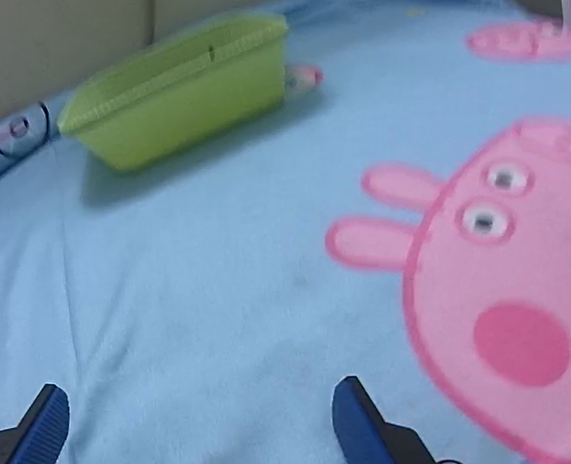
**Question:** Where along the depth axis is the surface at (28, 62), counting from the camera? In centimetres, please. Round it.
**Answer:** 38 cm

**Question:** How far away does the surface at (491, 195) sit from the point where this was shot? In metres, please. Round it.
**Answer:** 0.17 m

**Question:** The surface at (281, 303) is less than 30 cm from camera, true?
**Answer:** Yep

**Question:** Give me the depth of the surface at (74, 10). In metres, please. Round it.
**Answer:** 0.38 m

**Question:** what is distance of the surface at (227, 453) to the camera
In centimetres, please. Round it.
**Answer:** 12 cm

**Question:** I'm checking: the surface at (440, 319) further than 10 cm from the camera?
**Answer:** Yep

